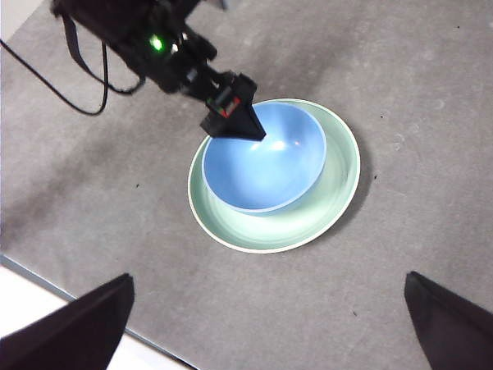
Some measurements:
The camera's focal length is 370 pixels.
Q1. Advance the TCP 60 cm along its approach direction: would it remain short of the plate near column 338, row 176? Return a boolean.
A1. false

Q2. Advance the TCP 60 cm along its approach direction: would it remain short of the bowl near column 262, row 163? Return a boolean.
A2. false

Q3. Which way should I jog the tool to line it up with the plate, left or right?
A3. Right.

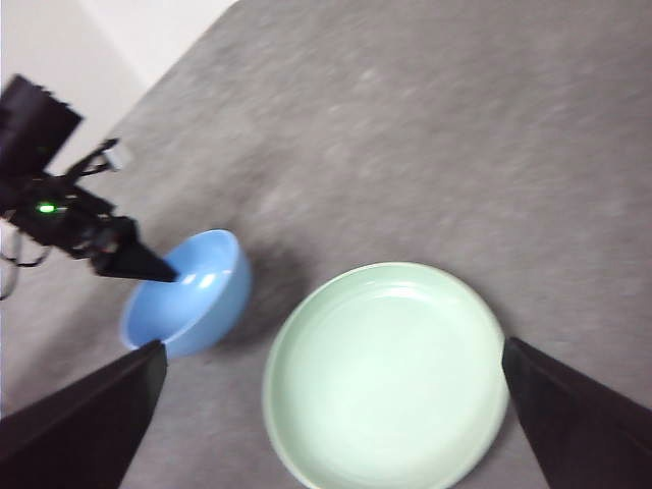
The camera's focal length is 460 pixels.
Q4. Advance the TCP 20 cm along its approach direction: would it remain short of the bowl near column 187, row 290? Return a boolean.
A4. true

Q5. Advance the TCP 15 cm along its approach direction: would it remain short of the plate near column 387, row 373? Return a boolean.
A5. true

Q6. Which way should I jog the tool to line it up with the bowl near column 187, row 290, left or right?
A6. Left.

